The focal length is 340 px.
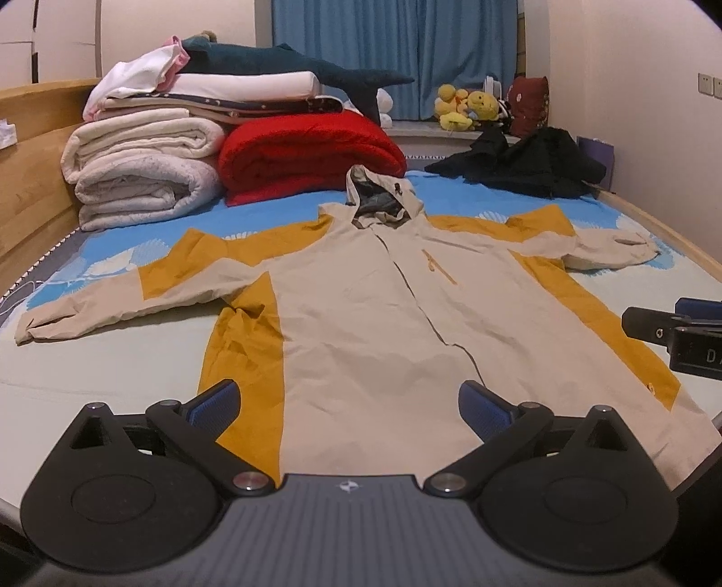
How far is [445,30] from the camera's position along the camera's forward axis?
1706 mm

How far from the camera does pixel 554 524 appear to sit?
0.135 feet

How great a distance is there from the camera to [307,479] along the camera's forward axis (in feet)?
0.20

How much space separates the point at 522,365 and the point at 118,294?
63.0cm

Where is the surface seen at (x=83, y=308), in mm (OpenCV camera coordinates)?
(-509, 14, 463)

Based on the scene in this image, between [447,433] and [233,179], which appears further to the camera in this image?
[233,179]

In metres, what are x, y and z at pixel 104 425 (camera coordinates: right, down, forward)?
(-0.070, 0.034, 0.068)

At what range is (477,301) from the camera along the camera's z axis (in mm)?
398

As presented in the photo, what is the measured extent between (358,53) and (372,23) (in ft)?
0.88

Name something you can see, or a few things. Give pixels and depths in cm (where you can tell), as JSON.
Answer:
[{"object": "blue curtain", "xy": [397, 50], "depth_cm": 189.2}, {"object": "folded red blanket", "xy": [307, 158], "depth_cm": 94.3}, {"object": "hooded jacket", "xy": [361, 307], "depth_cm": 41.8}, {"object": "dark plush shark", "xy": [289, 68], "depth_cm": 96.6}, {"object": "bed", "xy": [668, 244]}, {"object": "hood", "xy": [379, 199]}]

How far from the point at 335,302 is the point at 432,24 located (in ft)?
7.77

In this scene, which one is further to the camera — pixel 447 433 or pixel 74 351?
pixel 74 351

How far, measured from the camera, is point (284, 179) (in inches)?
37.93

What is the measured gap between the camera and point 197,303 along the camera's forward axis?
48.9cm

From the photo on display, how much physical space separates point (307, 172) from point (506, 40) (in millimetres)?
1975

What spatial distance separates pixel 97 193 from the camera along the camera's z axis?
2.647 ft

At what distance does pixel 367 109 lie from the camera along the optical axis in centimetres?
107.3

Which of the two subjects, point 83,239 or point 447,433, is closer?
point 447,433
